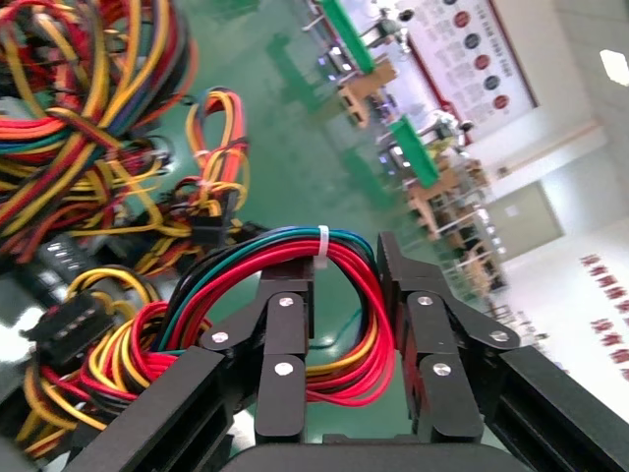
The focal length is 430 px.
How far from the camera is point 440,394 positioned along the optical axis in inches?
3.26

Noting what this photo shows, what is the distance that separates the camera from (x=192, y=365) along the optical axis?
0.094 metres

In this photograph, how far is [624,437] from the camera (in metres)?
0.073

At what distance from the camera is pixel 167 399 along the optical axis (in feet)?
0.276

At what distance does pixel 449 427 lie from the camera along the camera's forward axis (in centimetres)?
7.6
